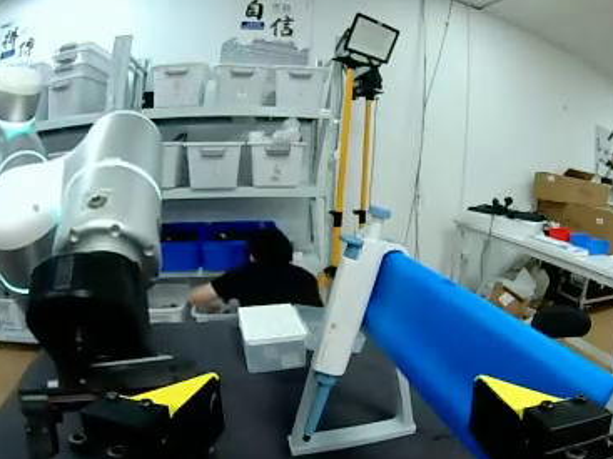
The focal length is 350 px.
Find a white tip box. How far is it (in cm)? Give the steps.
Location: (273, 329)
Opposite edges: (242, 341), (305, 335)
Size in the image = sqrt((305 - 242)**2 + (341 - 335)**2) = 63 px
Actual size ~ 10.3 cm
Distance from the camera = focal length * actual size / size in the image = 350 * 10.3 / 63 = 57.2 cm
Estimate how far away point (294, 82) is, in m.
1.655
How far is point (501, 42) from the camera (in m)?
2.550
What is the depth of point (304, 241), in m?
2.431
